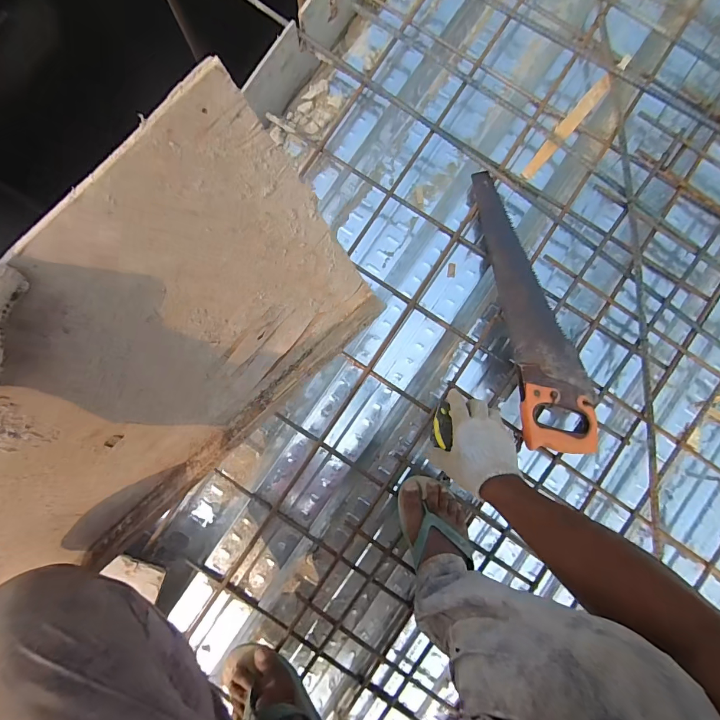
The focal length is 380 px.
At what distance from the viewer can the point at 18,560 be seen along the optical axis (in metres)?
0.446

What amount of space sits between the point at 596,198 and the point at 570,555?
736 mm

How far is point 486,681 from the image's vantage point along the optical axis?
0.272 m

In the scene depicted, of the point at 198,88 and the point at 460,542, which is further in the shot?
the point at 460,542

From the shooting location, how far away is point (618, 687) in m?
0.206

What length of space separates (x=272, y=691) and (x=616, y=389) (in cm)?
77.9

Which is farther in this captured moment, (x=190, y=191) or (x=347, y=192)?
(x=347, y=192)

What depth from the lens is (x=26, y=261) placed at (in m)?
0.259

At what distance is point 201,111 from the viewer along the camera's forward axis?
0.262 metres

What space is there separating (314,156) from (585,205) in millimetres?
570

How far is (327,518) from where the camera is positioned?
726 mm

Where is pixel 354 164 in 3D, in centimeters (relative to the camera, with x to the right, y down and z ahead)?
(-1.1, -38.4, 74.7)

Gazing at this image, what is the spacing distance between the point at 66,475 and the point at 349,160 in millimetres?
678

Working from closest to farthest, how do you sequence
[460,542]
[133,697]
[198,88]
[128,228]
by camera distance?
[198,88], [128,228], [133,697], [460,542]

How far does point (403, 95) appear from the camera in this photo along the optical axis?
2.515ft

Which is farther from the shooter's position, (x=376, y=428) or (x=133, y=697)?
(x=376, y=428)

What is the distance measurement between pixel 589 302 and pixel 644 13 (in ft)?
1.914

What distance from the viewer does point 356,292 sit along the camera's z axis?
473 mm

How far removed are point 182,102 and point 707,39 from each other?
1.146 m

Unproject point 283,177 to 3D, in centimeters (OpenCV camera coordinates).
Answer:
(-6.5, -15.6, 32.4)

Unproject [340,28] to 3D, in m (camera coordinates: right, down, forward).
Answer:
(-0.041, -0.683, 0.782)

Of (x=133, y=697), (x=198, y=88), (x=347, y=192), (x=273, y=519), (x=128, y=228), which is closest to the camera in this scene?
(x=198, y=88)

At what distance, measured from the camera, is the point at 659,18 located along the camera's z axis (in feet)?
2.444
